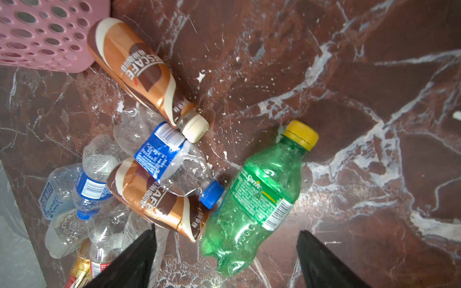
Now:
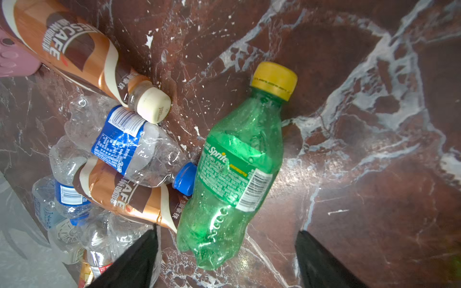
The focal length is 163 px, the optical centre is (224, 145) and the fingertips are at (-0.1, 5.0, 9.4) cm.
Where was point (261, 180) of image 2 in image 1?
[285, 208]
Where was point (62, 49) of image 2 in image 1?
[137, 72]
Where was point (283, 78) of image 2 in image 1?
[309, 136]
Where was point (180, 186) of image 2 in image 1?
[205, 199]
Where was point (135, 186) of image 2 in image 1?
[164, 192]
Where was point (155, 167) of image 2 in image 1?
[185, 179]
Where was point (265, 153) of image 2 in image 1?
[290, 188]
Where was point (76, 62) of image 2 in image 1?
[145, 84]
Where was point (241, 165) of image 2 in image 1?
[271, 193]
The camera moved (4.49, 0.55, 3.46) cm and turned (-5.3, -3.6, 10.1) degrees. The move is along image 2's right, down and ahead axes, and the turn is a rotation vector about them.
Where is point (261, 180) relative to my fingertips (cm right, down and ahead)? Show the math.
Match in image 1: (285, 208)
Lens distortion: small
Corrected for the turn = (285, 208) rotated by (5.3, 3.6, -10.1) degrees = (304, 180)
Parallax in x = 304 - 261 = 43 px
Pixels from centre = 304 - 224 = 80 px
Depth = (focal length × move right - pixels from centre × move ahead) / parallax = (163 × 4.49 - 80 × 3.46) / 43 = (731.87 - 276.8) / 43 = 455.07 / 43 = 10.6 cm
Right of the camera = (x - centre x) × depth / focal length = (261 - 224) × 10.6 / 163 = 2.4 cm
Down from the camera = (y - centre y) × depth / focal length = (180 - 145) × 10.6 / 163 = 2.3 cm
Offset = (right, down, depth) - fingertips = (2.4, 2.3, 10.6) - (-0.1, 5.0, 9.4) = (2.5, -2.7, 1.2) cm
Would closing now pinch that exact spot? no
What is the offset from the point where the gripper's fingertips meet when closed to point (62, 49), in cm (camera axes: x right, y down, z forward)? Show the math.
Match in image 1: (137, 72)
Lens distortion: small
Corrected for the turn = (137, 72) rotated by (5.3, 3.6, -10.1) degrees = (134, 72)
Parallax in x = 134 - 62 = 72 px
Pixels from centre = 134 - 224 = -90 px
Depth = (focal length × move right - pixels from centre × move ahead) / parallax = (163 × 4.49 - (-90) × 3.46) / 72 = (731.87 - (-311.4)) / 72 = 1043.27 / 72 = 14.5 cm
Right of the camera ≈ -14.5 cm
Down from the camera ≈ -8.1 cm
Offset = (right, down, depth) - fingertips = (-14.5, -8.1, 14.5) - (-0.1, 5.0, 9.4) = (-14.4, -13.1, 5.1) cm
Would closing now pinch that exact spot? no
